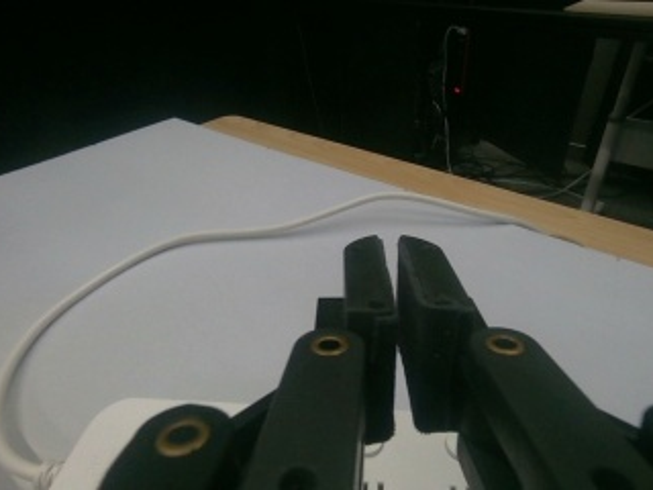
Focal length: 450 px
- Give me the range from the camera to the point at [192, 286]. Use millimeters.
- Estimated at 341mm.
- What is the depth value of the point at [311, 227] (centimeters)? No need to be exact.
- Around 41cm.
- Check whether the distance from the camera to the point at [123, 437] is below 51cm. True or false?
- True
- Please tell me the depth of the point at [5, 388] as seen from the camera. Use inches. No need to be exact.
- It's about 10in away.
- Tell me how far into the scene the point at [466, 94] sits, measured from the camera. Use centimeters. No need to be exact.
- Depth: 215cm.
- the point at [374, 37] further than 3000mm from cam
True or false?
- False
